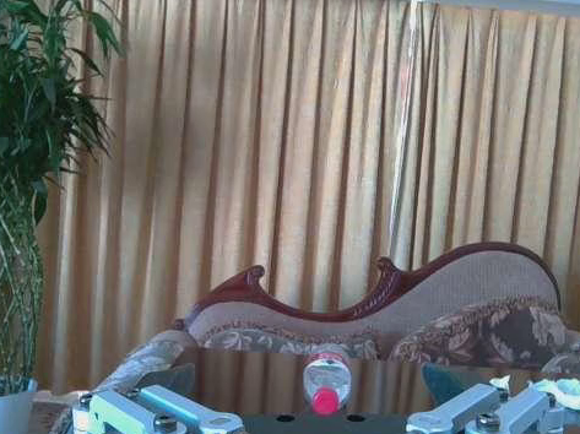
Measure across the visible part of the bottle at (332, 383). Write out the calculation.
Real size ≈ 6.4 cm
Edge pixels: (303, 383), (351, 383)
Size in the image = 351 - 303 = 48 px
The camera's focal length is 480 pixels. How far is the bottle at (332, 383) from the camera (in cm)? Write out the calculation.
Depth = focal length * real size / size in the image = 480 * 6.4 / 48 = 64.0 cm
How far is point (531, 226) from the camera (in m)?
2.698
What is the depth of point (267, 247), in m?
2.629
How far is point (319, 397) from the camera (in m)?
0.603
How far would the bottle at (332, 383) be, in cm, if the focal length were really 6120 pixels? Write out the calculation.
Depth = focal length * real size / size in the image = 6120 * 6.4 / 48 = 816.0 cm
